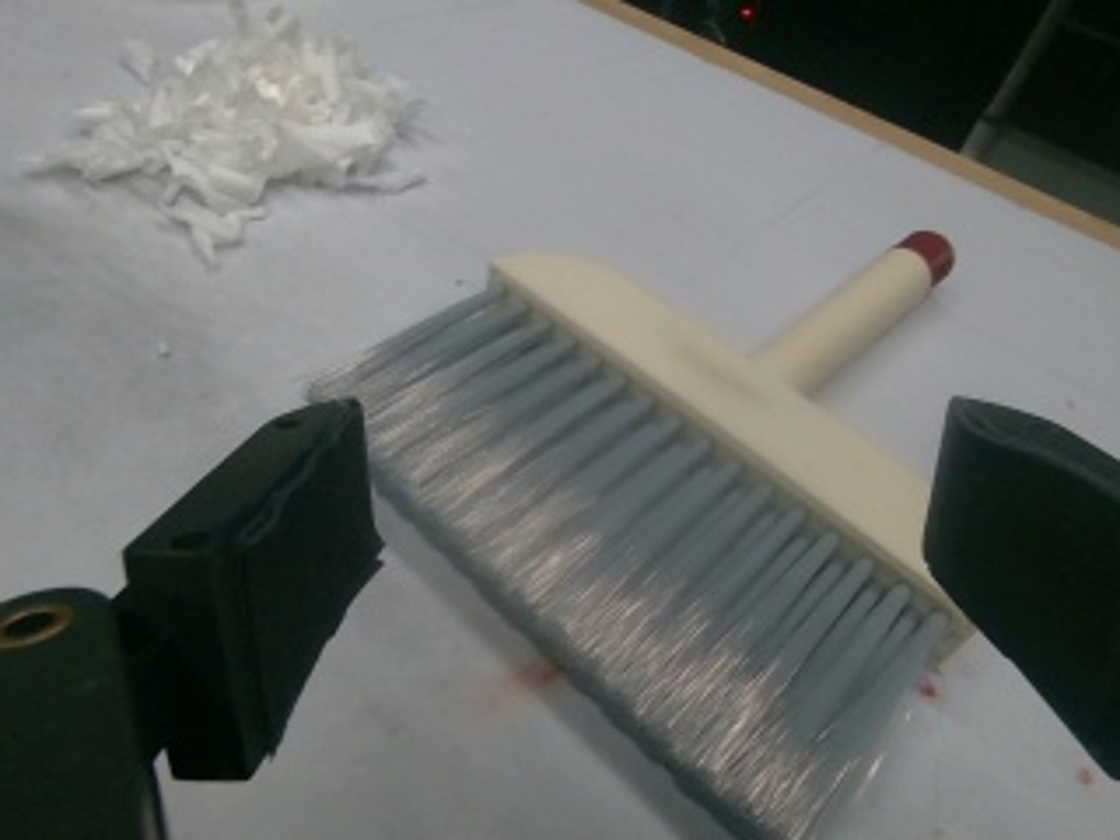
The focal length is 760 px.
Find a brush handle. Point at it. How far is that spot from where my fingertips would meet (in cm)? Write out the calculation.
Where the fingertips would meet: at (650, 464), depth ≈ 11.2 cm
Brush handle: at (883, 292), depth ≈ 27.6 cm
Ahead = object depth - fingertip depth = 27.6 - 11.2 = 16.4 cm
Right of the fingertips ≈ 9.8 cm
Down from the fingertips ≈ -5.3 cm
Straight-line distance = √(ahead² + right² + down²) = √(16.4² + 9.8² + (-5.3)²) = 19.8 cm
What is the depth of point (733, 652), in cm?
16.0
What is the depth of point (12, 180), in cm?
24.1
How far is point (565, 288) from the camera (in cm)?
22.3
